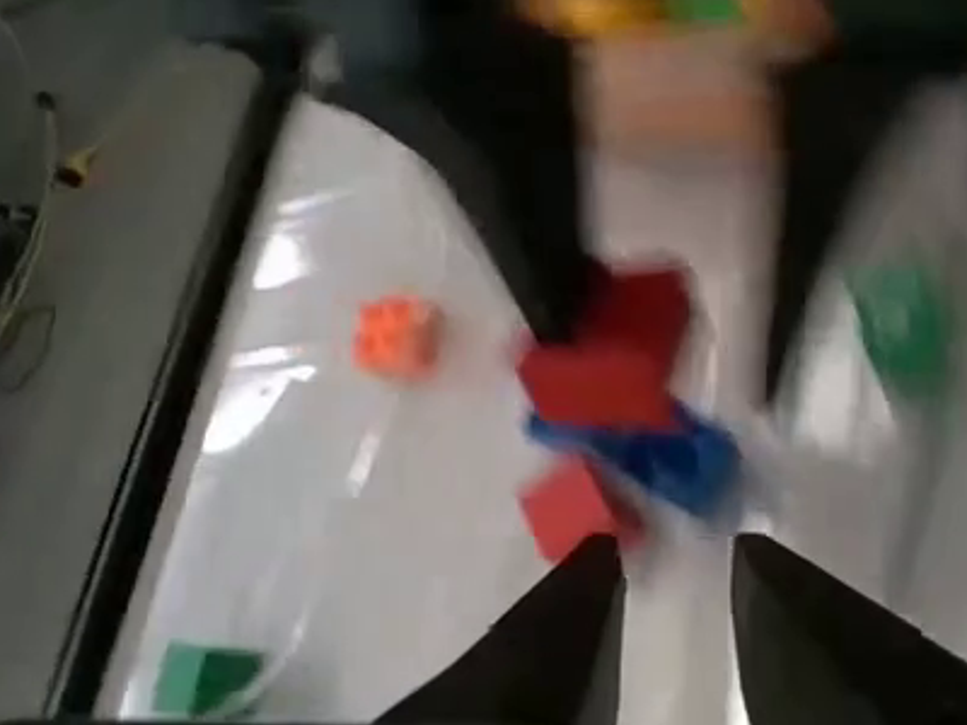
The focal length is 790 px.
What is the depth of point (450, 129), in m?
0.134
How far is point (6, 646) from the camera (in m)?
2.053
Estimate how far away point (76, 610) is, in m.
0.418
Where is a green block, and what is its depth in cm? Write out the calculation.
Location: (204, 673)
Opposite edges: (158, 676), (247, 686)
Apparent span = sqrt((247 - 158)^2 + (686 - 676)^2) = 90 px
Actual span: about 3.8 cm
Depth = focal length * actual span / apparent span = 790 * 3.8 / 90 = 33.4 cm
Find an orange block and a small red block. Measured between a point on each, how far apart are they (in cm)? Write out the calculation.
Orange block: at (397, 320), depth: about 36.5 cm
Small red block: at (576, 511), depth: about 27.2 cm
Offset in the image plane: about 11.6 cm
Depth offset = 36.5 - 27.2 = 9.3 cm
Distance = sqrt(offset in the image plane^2 + depth offset^2) = sqrt(11.6^2 + 9.3^2) = 14.9 cm
